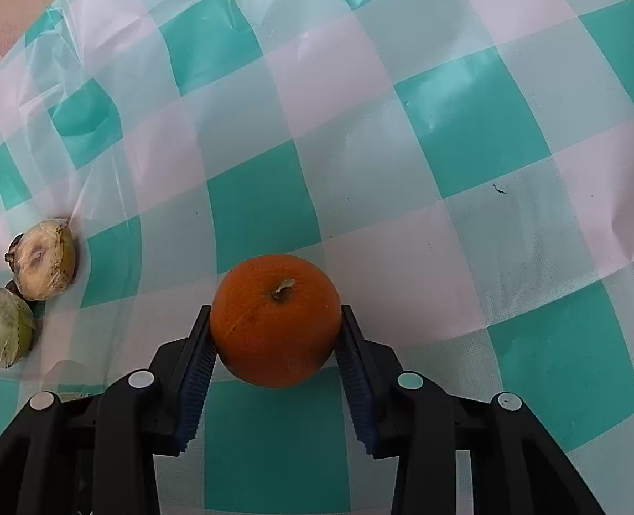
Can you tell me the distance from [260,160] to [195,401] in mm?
127

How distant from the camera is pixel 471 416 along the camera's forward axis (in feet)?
0.243

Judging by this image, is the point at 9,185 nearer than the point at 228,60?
No

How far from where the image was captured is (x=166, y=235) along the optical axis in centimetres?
18.8

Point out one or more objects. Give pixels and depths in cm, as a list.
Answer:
- orange (276, 319): 9.6 cm

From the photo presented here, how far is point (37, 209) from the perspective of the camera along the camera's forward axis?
21.4 cm

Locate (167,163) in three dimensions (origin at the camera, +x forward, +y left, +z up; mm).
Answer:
(192, 92, 58)

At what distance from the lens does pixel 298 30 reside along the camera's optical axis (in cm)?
15.8

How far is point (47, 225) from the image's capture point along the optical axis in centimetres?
19.6

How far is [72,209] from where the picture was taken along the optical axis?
0.214m

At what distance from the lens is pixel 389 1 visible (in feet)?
0.447

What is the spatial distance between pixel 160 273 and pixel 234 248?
0.164 ft

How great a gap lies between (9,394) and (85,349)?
10.1 cm

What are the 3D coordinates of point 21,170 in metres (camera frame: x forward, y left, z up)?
(0.195, 0.242, 0.068)

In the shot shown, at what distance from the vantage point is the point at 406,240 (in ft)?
0.458

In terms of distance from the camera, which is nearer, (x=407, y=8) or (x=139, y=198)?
(x=407, y=8)

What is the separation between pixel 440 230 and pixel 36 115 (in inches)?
11.05

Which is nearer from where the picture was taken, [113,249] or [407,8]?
[407,8]
